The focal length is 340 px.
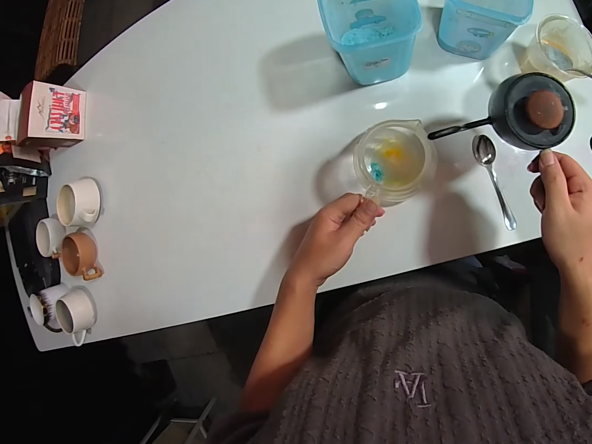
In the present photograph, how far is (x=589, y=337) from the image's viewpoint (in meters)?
0.224

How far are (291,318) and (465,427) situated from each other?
9.33 inches

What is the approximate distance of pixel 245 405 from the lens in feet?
1.238

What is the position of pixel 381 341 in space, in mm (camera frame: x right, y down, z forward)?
(74, 108, 282)

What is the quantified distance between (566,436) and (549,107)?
0.844 ft

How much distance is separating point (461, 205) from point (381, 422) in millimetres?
329

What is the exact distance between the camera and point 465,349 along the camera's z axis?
9.52 inches

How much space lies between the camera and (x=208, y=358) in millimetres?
1715

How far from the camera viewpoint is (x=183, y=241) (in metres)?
0.549

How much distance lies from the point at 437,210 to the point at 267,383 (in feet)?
1.038

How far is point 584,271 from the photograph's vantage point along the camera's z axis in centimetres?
21.8

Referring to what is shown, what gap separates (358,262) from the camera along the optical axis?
1.465 ft

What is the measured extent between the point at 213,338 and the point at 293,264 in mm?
1476

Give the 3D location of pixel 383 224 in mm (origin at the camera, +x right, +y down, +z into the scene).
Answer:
(117, 3, 436)

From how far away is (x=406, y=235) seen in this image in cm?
43.3

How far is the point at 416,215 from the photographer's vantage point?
429 mm

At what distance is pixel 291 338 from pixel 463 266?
0.356m

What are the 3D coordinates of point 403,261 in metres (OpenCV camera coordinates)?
(0.146, 0.054, 0.437)
